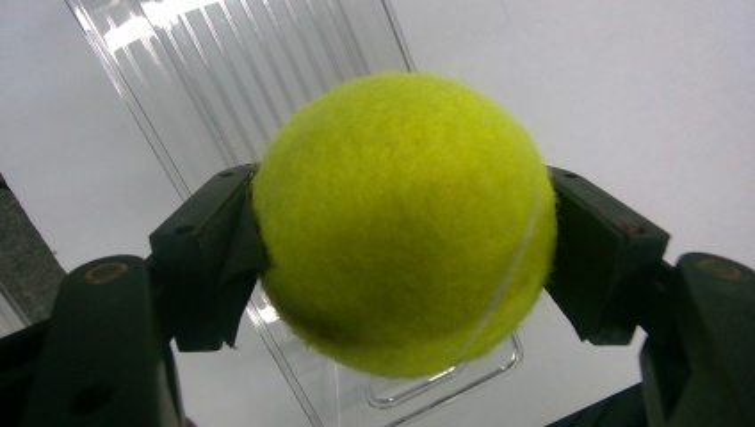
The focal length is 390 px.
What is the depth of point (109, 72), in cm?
19.2
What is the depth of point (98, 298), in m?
0.065
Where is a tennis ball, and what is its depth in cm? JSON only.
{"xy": [405, 200], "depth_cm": 7.5}
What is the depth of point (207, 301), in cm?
7.7
